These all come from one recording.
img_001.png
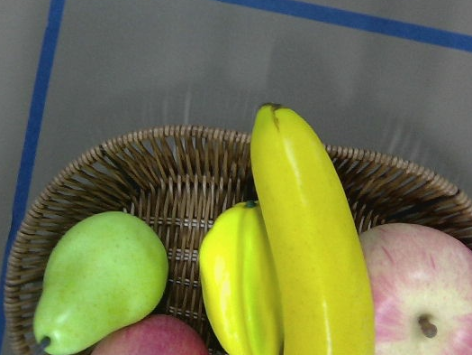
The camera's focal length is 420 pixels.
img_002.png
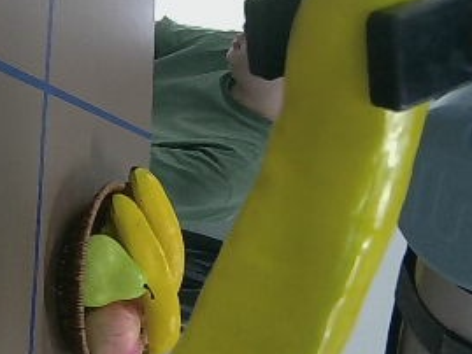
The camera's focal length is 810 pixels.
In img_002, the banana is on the left.
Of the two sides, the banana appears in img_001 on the right.
